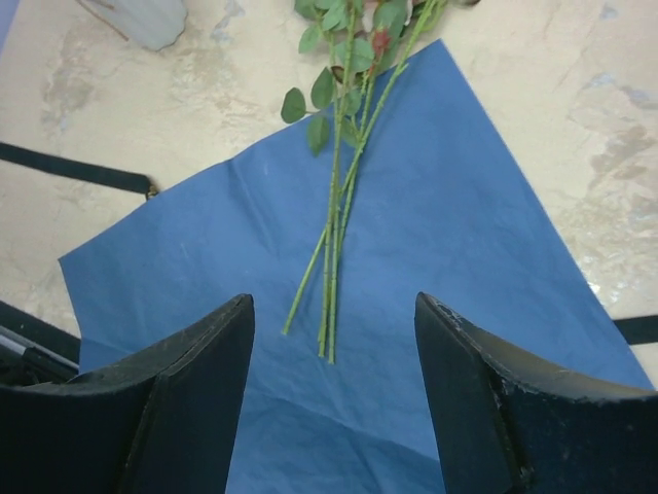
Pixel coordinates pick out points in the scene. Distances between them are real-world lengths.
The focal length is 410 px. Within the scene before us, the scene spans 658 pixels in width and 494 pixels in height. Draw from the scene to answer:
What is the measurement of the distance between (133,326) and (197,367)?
0.44 meters

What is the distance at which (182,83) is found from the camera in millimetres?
507

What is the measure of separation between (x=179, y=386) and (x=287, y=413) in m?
0.38

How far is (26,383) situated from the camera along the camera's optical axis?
48.9cm

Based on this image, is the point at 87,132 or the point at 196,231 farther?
the point at 87,132

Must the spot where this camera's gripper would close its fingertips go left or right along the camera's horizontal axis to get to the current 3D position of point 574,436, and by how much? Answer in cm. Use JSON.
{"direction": "right", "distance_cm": 3.3}

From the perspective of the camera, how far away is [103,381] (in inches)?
2.72

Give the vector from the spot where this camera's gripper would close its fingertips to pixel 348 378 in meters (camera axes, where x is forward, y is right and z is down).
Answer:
(0.274, 0.013, 0.113)

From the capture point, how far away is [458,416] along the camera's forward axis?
3.79 inches

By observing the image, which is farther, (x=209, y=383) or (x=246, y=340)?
(x=246, y=340)

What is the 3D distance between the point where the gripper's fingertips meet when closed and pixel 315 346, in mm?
297

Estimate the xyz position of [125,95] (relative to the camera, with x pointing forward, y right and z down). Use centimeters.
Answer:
(52.6, -27.8, -20.8)

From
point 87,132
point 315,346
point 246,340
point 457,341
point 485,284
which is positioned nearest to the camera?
point 457,341

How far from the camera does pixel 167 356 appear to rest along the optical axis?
0.09 metres

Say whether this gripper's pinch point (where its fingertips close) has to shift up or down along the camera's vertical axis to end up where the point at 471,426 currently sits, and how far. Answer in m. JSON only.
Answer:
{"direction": "down", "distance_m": 0.019}

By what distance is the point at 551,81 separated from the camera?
0.40 meters

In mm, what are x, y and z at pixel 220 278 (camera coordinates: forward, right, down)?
(461, -133, 29)

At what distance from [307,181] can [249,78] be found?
0.502 feet

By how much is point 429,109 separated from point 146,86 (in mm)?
362

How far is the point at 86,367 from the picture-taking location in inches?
18.83

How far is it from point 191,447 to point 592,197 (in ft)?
1.38

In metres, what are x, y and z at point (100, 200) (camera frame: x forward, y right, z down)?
(0.520, -0.307, -0.069)

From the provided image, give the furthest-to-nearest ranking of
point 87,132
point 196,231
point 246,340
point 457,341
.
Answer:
point 87,132
point 196,231
point 246,340
point 457,341

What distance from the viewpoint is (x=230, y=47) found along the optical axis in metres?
0.49

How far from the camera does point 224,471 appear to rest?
110 mm

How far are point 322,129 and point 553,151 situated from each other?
23.7 cm

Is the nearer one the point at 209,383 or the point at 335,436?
the point at 209,383
